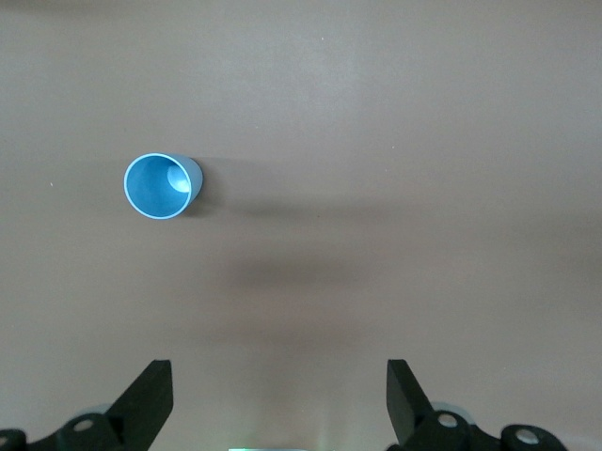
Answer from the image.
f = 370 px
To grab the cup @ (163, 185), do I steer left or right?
left

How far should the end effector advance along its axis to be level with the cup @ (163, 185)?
about 35.4 cm

